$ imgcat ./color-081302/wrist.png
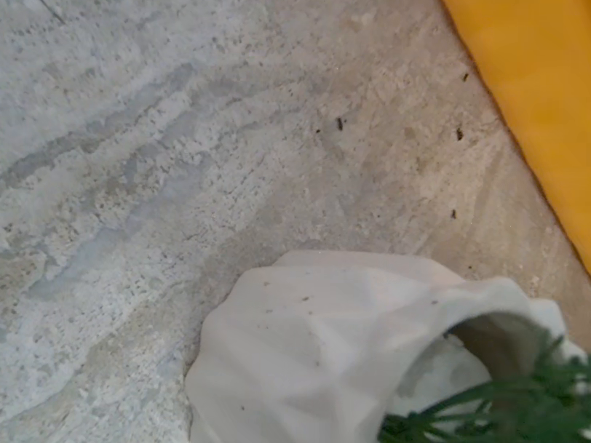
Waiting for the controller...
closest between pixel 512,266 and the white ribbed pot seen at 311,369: white ribbed pot seen at 311,369
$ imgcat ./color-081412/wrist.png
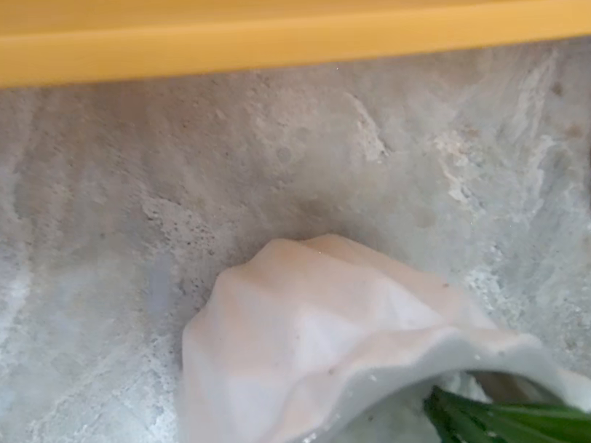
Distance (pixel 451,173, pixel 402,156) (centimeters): 2
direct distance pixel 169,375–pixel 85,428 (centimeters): 3
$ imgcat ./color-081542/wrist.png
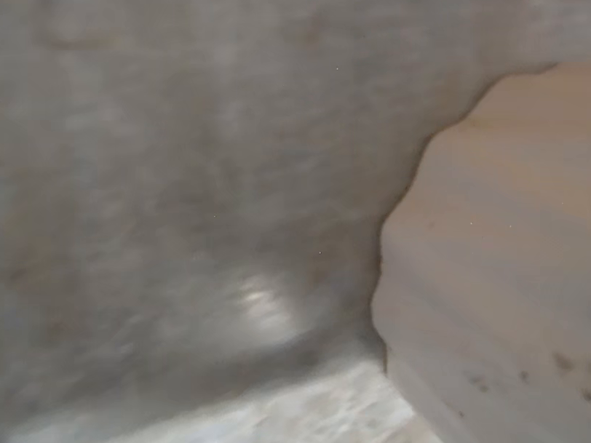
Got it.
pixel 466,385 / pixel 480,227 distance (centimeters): 3
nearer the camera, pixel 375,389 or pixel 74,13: pixel 74,13
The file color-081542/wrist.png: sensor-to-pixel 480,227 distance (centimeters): 9
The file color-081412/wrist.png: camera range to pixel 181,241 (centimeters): 16
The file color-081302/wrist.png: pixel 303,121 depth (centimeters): 18
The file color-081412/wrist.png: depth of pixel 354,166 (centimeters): 18
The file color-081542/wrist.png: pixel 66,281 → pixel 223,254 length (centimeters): 3
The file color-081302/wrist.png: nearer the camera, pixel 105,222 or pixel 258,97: pixel 105,222
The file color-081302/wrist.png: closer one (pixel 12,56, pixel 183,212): pixel 12,56
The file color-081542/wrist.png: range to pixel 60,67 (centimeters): 8
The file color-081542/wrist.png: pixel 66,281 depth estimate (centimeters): 9
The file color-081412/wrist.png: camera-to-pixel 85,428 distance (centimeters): 16
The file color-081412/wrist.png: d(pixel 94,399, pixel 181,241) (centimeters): 6
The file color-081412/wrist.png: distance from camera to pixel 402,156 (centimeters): 18
